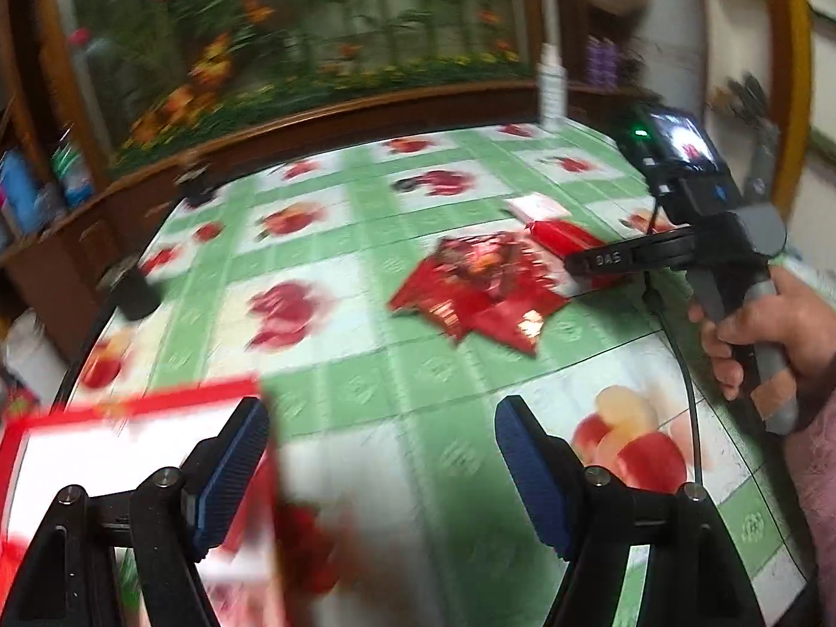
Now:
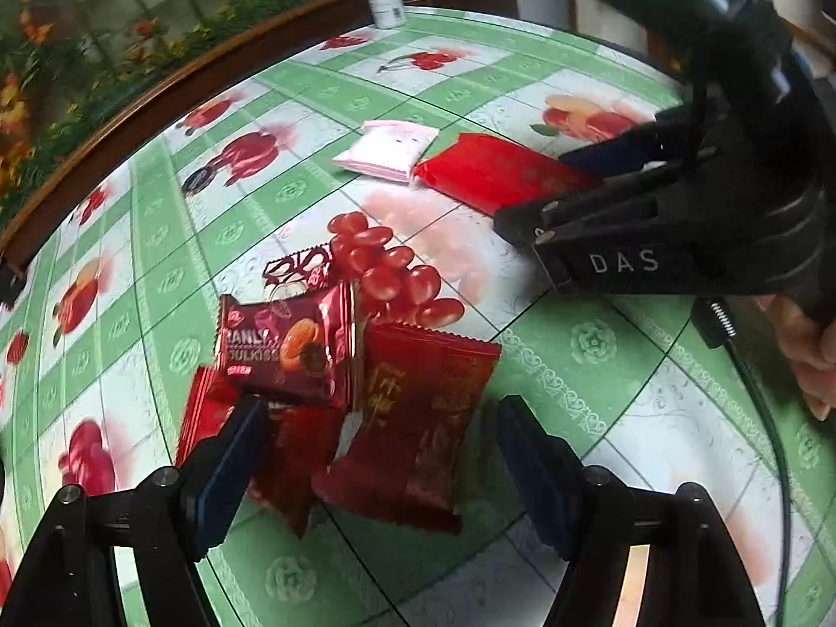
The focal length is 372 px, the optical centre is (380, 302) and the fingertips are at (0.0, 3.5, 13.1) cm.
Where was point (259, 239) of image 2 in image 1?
[452, 227]
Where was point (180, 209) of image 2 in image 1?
[391, 196]
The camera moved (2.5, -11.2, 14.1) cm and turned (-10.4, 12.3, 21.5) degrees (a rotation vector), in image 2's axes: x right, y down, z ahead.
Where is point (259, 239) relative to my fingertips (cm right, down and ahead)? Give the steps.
Match in image 1: (452, 227)
Lens distortion: small
Without the rotation = (452, 227) rotated by (10.4, -12.3, -21.5) degrees = (328, 148)
Shift in y = 148 − 239 = -91 px
Pixels from centre = 148 − 302 = -154 px
Depth = (focal length × move down − pixels from centre × move ahead) ÷ shift = (372 × (-11.2) − (-154) × 14.1) ÷ (-91) = (-4166.4 − (-2171.4)) ÷ (-91) = -1995 ÷ (-91) = 21.9 cm
Right of the camera ≈ -7.5 cm
Down from the camera ≈ -3.9 cm
From the fingertips = (right, down, depth) − fingertips = (-7.5, -3.9, 21.9) − (0.0, 3.5, 13.1) = (-7.5, -7.4, 8.8) cm
Between the fingers? no
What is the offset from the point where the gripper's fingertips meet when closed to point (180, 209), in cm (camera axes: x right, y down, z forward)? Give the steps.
Match in image 1: (391, 196)
Lens distortion: too large to triangulate
Depth by eye ≈ 27.3 cm
Right of the camera ≈ -16.8 cm
Down from the camera ≈ -7.9 cm
From the fingertips = (right, down, depth) − fingertips = (-16.8, -7.9, 27.3) − (0.0, 3.5, 13.1) = (-16.8, -11.4, 14.2) cm
Between the fingers? no
